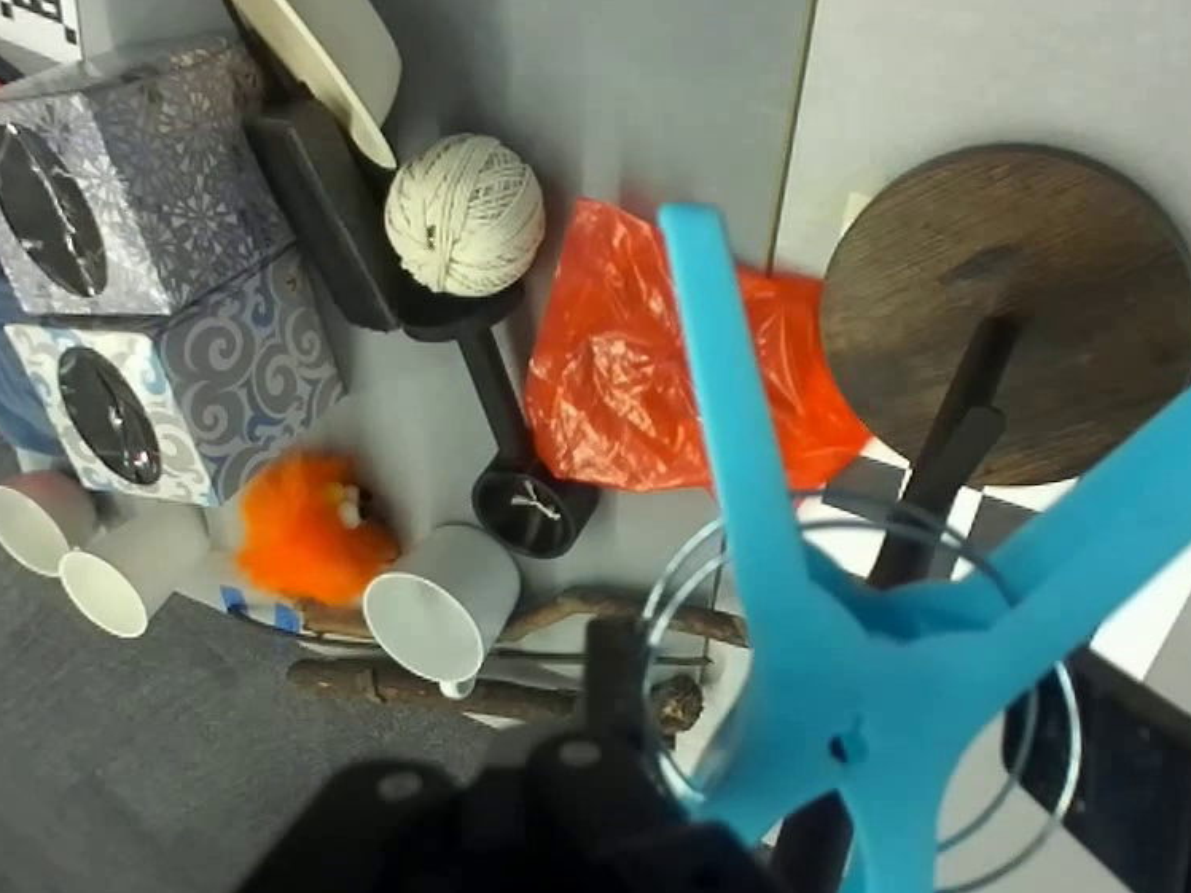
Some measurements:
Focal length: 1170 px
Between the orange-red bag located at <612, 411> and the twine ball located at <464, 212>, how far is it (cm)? 13.9 centimeters
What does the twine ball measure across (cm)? 8.0 centimeters
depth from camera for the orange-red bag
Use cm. 65.3 centimeters
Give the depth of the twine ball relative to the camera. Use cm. 57.8 centimeters
